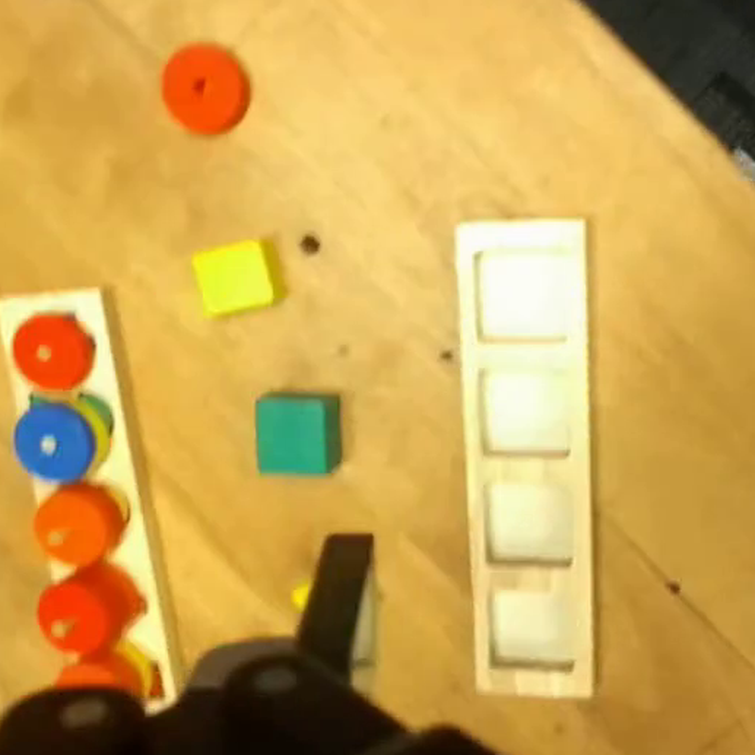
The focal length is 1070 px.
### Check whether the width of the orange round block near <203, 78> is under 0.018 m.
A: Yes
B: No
B

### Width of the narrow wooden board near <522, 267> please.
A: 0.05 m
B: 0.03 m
A

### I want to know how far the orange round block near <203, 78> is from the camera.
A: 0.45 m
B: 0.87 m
A

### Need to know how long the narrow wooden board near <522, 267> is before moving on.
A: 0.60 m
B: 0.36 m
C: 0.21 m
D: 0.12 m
C

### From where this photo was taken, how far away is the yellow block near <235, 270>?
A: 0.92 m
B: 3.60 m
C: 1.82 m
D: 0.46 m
D

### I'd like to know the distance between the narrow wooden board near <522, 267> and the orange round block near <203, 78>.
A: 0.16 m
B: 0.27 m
A

